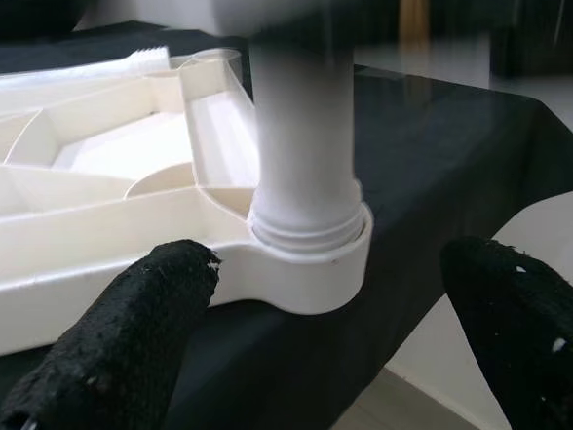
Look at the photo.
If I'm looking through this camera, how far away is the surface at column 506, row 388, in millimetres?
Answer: Roughly 73 mm.
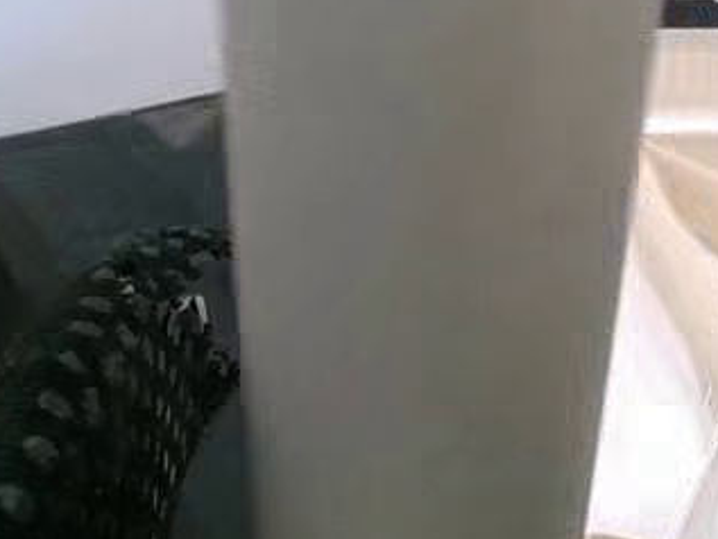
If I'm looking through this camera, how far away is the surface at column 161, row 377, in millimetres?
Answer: Roughly 83 mm.
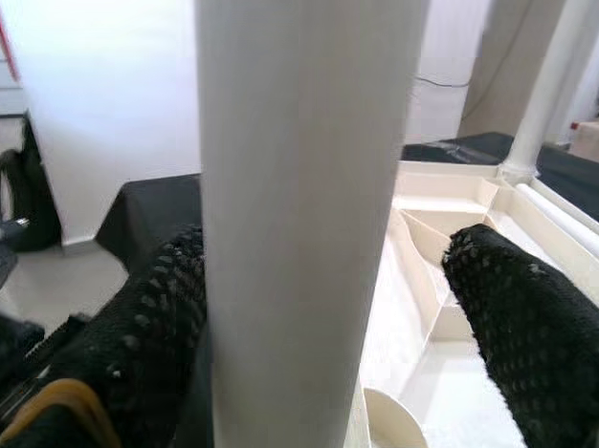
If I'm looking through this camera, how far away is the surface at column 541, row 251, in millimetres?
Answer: Roughly 407 mm.
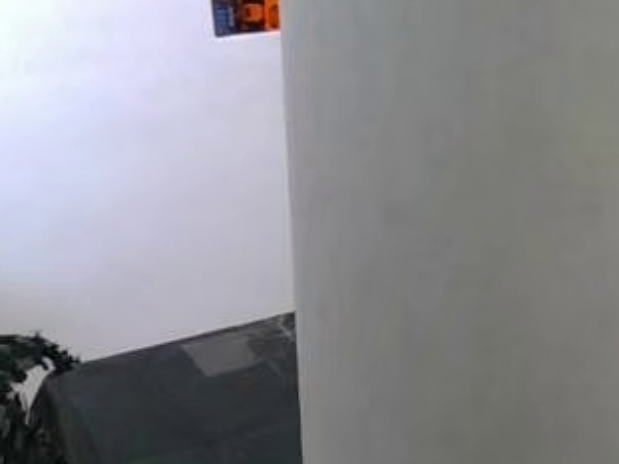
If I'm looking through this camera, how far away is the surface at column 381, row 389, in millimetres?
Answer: Roughly 61 mm.
